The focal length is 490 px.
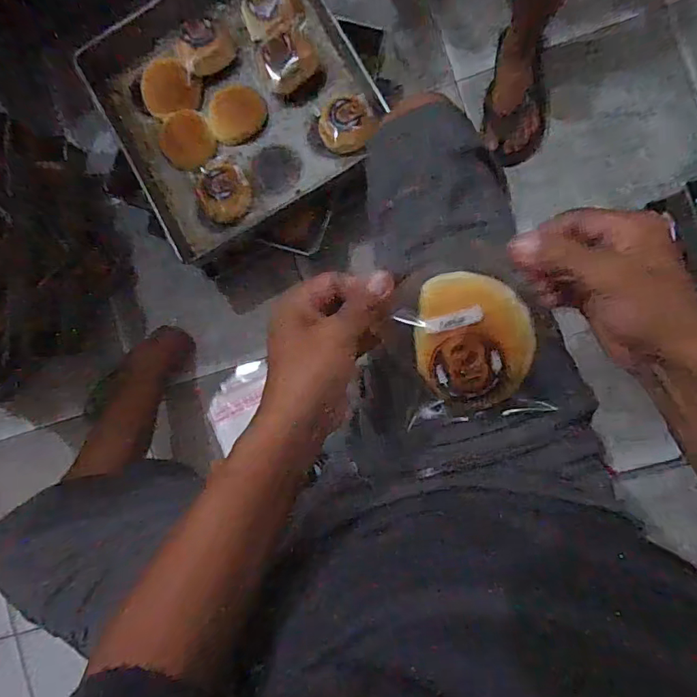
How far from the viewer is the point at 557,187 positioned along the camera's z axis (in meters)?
0.908

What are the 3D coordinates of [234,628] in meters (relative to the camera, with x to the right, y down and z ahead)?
(-0.067, 0.166, 0.289)

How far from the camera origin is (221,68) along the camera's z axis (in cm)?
82.2

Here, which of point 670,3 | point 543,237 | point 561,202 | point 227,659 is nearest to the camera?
point 227,659

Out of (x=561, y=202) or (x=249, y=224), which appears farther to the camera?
(x=561, y=202)

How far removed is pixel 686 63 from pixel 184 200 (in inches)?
32.55

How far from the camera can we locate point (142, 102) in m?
0.803

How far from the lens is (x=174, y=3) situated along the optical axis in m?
0.773

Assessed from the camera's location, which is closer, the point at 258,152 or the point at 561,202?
the point at 258,152

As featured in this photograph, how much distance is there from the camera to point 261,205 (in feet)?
2.671

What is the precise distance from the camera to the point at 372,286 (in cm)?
37.2

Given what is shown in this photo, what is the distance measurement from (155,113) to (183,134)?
0.052 meters

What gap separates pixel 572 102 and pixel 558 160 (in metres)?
0.096

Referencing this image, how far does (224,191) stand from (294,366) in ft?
1.842

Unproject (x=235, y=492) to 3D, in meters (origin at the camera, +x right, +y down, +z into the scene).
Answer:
(-0.073, 0.093, 0.315)

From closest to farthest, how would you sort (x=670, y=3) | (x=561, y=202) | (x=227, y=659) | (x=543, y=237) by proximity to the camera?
(x=227, y=659) → (x=543, y=237) → (x=670, y=3) → (x=561, y=202)

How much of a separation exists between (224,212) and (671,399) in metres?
0.695

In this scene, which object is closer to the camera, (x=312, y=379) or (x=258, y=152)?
(x=312, y=379)

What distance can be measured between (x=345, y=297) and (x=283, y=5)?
0.686m

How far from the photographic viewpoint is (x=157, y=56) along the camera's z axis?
0.790 metres

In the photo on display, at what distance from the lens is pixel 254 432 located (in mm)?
330

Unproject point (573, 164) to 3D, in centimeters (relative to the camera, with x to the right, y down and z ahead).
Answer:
(40.7, -33.3, 88.3)

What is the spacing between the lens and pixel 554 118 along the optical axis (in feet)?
2.872
